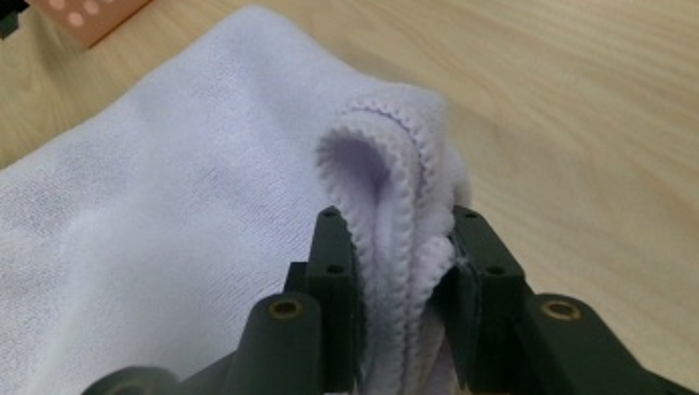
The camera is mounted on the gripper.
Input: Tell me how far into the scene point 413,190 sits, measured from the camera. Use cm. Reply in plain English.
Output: The estimated depth of point 413,190 from the camera is 9.0 cm.
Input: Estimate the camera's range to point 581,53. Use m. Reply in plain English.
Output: Along the camera's viewing axis, point 581,53 is 0.171 m out.
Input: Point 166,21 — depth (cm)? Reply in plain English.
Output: Seen from the camera, point 166,21 lies at a depth of 32.1 cm.
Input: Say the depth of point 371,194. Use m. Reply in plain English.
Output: The camera sees point 371,194 at a depth of 0.096 m.
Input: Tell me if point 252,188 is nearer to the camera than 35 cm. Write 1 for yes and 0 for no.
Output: 1
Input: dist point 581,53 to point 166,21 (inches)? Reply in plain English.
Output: Point 166,21 lies at a distance from point 581,53 of about 10.9 in.
